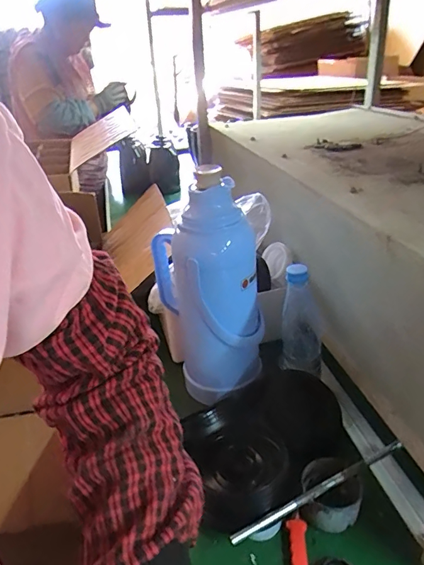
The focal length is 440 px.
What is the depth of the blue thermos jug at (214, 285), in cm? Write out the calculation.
Endpoints: (195, 172), (226, 394)
Real size ≈ 35.4 cm
Apparent size = √((226 - 195)² + (394 - 172)²) = 224 px
Depth = focal length × real size / apparent size = 440 × 35.4 / 224 = 69.5 cm
